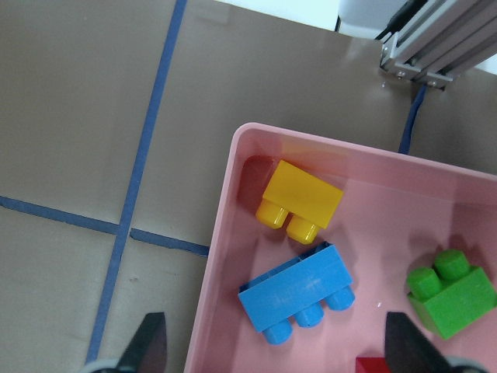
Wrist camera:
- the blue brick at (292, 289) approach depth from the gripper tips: 149 millimetres.
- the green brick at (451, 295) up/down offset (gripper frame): Down by 55 millimetres.
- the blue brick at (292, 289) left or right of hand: Right.
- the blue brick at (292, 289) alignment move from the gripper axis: Right by 23 millimetres, then down by 48 millimetres.
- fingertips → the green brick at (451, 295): 231 millimetres.
